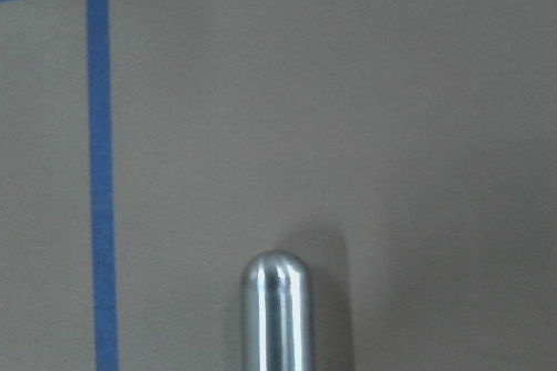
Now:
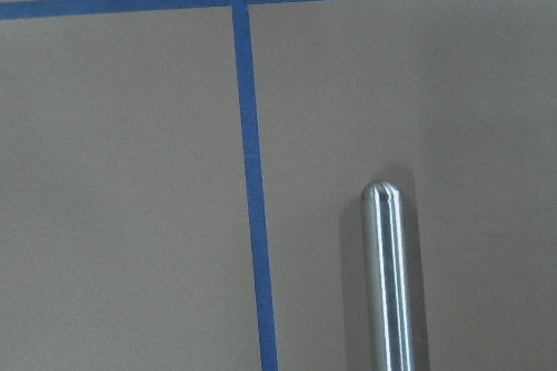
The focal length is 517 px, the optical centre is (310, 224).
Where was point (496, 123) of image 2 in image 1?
[499, 154]
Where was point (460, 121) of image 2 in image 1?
[433, 150]
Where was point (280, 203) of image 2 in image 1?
[138, 279]
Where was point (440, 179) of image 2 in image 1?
[395, 250]
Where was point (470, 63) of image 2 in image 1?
[452, 51]
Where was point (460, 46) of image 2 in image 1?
[434, 21]
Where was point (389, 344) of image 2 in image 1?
out of view
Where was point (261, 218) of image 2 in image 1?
[111, 299]
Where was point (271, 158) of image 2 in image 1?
[129, 208]
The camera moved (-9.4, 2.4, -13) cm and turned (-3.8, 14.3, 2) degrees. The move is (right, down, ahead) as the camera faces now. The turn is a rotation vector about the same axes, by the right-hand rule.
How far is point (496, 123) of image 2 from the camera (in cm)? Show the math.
Match in image 1: (499, 154)
Lens distortion: small
Without the rotation = (499, 154) rotated by (3.8, -14.3, -2) degrees = (361, 119)
Shift in x = 361 − 496 = -135 px
Pixels from centre = 361 − 310 = 51 px
Depth = (focal length × move right − pixels from centre × move ahead) ÷ shift = (517 × (-9.4) − 51 × (-13)) ÷ (-135) = (-4859.8 − (-663)) ÷ (-135) = -4196.8 ÷ (-135) = 31.1 cm
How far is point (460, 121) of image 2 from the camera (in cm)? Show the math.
Match in image 1: (433, 150)
Lens distortion: small
Without the rotation = (433, 150) rotated by (3.8, -14.3, -2) degrees = (299, 115)
Shift in x = 299 − 460 = -161 px
Pixels from centre = 299 − 310 = -11 px
Depth = (focal length × move right − pixels from centre × move ahead) ÷ shift = (517 × (-9.4) − (-11) × (-13)) ÷ (-161) = (-4859.8 − 143) ÷ (-161) = -5002.8 ÷ (-161) = 31.1 cm
